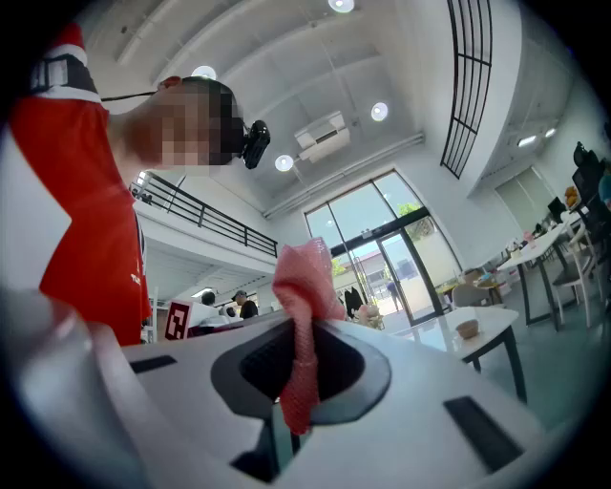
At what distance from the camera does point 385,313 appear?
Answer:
about 3.18 meters
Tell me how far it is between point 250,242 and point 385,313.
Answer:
about 4.03 meters
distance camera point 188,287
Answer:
about 3.62 meters
